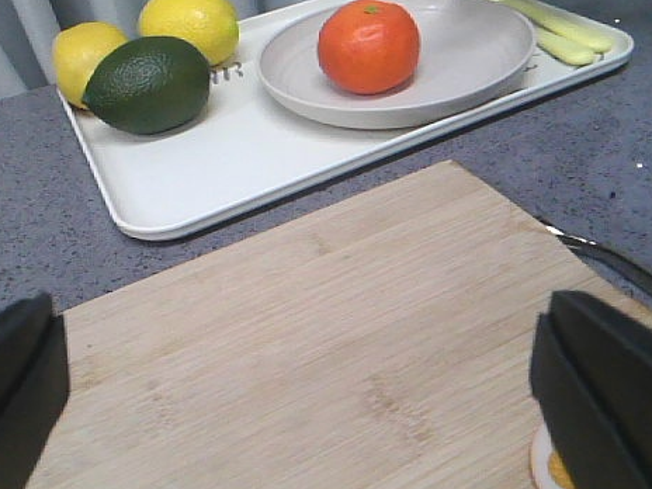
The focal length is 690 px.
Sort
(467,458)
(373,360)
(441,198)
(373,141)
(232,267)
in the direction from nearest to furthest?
(467,458), (373,360), (232,267), (441,198), (373,141)

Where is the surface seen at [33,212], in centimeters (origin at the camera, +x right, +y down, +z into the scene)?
(-18.2, -1.9, 42.2)

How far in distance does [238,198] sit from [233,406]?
159 mm

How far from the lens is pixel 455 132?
441 mm

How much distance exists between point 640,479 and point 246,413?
0.203 meters

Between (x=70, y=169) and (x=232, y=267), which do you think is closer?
(x=232, y=267)

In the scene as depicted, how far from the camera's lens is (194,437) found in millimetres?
265

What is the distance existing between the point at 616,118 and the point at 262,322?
26.7 centimetres

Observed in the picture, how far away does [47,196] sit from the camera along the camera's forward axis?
0.434 meters

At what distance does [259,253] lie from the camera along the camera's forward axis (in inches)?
13.51

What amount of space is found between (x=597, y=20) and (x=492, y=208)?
0.287 meters

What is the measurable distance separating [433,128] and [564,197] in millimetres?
88

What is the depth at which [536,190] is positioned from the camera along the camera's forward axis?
384 mm

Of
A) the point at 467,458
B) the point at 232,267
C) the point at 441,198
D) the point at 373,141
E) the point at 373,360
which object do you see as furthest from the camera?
the point at 373,141

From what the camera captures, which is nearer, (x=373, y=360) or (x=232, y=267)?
(x=373, y=360)

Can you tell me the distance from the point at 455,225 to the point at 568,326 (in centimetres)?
25.0

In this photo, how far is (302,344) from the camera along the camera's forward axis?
0.965ft

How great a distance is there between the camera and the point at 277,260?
33.8cm

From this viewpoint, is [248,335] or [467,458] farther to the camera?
[248,335]

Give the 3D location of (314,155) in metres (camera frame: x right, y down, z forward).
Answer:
(-0.007, -0.056, 0.431)

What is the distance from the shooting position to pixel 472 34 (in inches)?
20.85

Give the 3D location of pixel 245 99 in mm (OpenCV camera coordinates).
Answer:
(-60, -108, 501)

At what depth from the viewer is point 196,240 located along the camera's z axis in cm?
38.0
